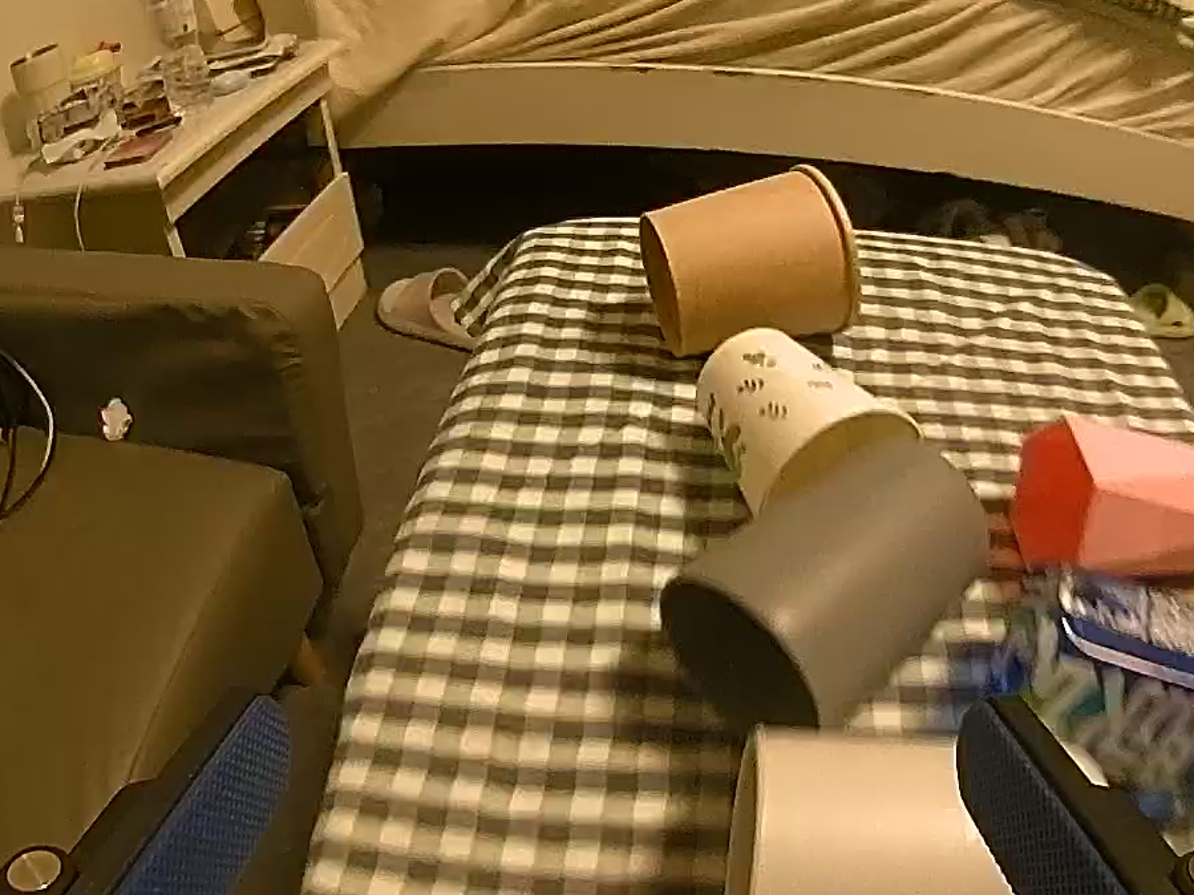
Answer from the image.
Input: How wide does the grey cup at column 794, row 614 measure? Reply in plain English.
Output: The grey cup at column 794, row 614 is approximately 64 millimeters in width.
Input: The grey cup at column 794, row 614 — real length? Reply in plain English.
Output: Measured end to end, the grey cup at column 794, row 614 is approximately 115 millimeters.
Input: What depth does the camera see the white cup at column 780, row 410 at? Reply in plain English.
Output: The estimated depth of the white cup at column 780, row 410 from the camera is 293 millimeters.
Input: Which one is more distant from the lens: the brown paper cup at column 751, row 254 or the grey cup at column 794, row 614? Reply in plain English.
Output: Checking the brown paper cup at column 751, row 254 against the grey cup at column 794, row 614, the farther from the camera turns out to be the brown paper cup.
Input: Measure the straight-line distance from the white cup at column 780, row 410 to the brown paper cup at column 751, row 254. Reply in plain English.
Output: The actual distance between the white cup at column 780, row 410 and the brown paper cup at column 751, row 254 is close to 103 millimeters.
